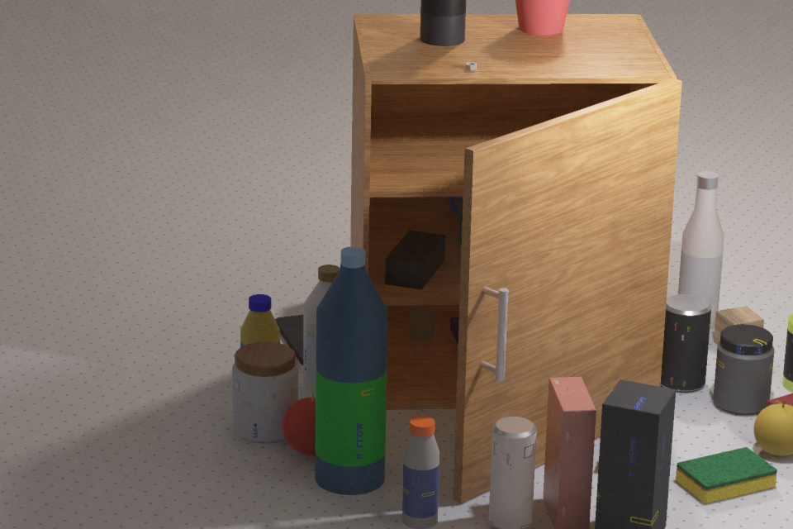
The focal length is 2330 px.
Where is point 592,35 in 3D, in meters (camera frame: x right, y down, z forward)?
(0.264, -0.307, 3.124)

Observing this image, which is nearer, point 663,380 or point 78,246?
point 663,380

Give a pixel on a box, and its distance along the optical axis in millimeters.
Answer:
(569,453), 2777 millimeters

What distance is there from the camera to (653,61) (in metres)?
3.026

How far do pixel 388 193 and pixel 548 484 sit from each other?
43.4 centimetres

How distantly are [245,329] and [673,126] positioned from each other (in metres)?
0.624

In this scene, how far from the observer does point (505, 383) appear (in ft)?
9.428

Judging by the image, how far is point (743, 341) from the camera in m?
3.094

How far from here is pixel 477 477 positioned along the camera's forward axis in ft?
9.478

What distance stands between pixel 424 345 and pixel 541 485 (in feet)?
1.389

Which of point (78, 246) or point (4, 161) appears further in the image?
point (4, 161)

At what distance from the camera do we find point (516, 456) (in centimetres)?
277.9

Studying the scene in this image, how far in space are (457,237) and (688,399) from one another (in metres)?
0.395

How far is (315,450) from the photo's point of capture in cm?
297.0

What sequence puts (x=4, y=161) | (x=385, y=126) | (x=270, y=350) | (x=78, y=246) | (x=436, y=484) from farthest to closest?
(x=4, y=161) > (x=78, y=246) > (x=385, y=126) > (x=270, y=350) > (x=436, y=484)

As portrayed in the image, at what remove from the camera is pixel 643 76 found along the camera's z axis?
2.968 m

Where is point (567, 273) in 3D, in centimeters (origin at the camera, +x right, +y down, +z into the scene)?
(21.3, 1.1, 290.0)

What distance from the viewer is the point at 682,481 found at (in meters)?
2.935
